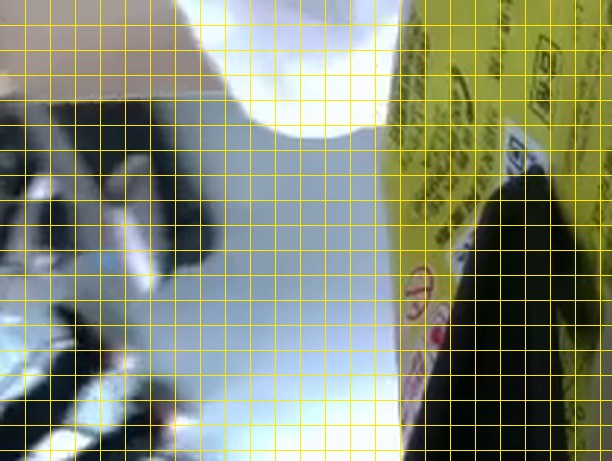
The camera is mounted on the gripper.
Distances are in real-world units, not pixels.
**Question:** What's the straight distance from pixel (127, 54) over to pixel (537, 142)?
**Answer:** 2.0 ft

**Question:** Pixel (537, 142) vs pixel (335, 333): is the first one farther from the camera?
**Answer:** no

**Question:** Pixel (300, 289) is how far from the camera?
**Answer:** 6.7 ft

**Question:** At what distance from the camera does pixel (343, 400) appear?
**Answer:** 7.0 ft

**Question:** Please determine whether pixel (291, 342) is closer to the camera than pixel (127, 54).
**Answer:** no

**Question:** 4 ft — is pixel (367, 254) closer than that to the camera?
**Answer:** no

